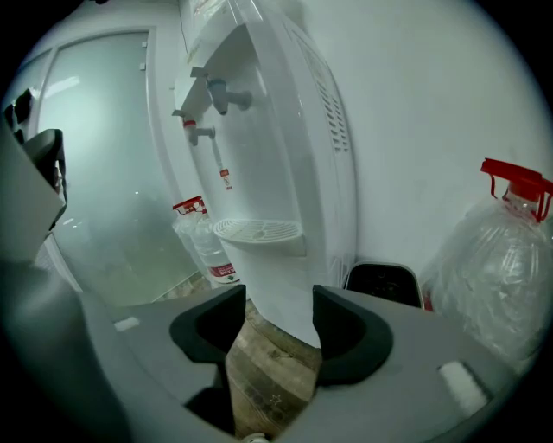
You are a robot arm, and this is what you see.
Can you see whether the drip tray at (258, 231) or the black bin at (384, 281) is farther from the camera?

the black bin

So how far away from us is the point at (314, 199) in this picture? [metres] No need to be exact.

0.14 metres

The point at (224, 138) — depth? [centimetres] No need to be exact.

21 centimetres

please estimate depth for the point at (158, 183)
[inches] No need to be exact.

26 inches

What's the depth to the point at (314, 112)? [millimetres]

123 millimetres

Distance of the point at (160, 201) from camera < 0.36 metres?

no

